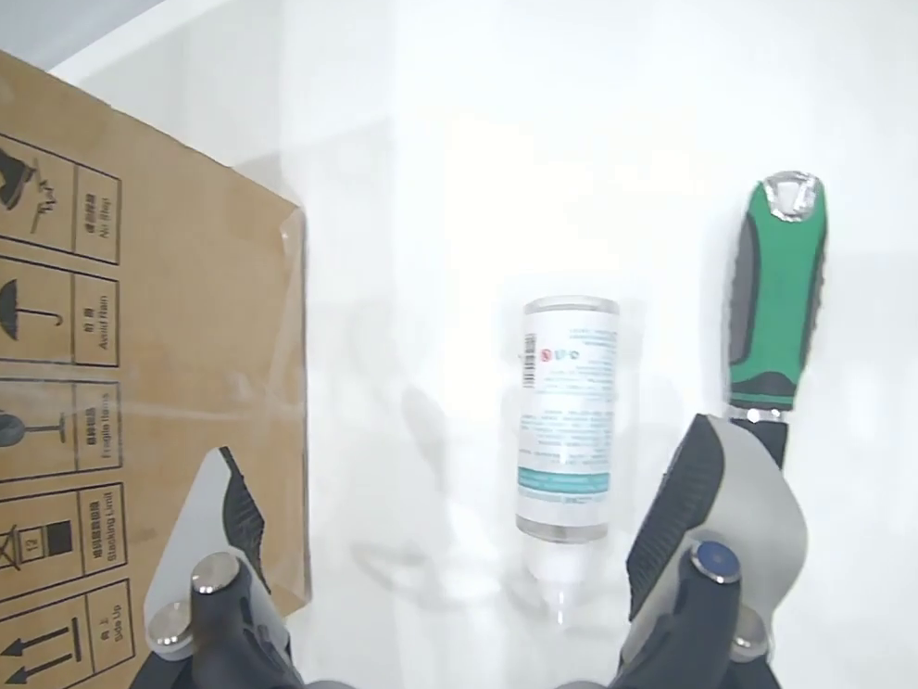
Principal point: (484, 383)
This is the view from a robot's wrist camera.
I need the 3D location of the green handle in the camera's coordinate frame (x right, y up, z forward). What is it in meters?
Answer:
0.106, 0.056, 0.151
